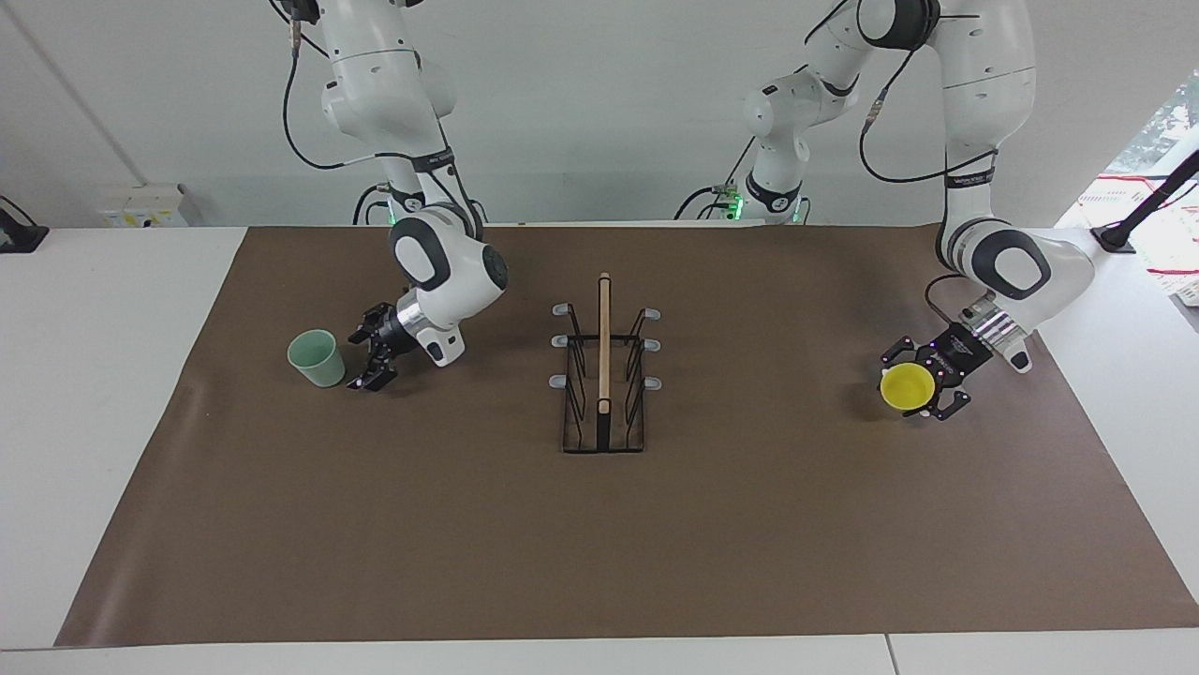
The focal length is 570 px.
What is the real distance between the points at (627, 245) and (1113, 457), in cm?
92.8
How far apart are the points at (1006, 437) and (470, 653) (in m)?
0.92
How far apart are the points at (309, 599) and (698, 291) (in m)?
0.83
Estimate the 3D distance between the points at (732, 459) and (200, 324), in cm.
99.6
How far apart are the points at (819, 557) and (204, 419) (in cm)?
100.7
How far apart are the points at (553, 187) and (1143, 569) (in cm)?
168.8
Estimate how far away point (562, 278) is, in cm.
116.1
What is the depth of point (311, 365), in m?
0.95
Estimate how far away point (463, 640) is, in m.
0.78
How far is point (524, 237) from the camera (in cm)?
122.4
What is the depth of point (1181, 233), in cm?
215.1
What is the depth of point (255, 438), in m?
0.94
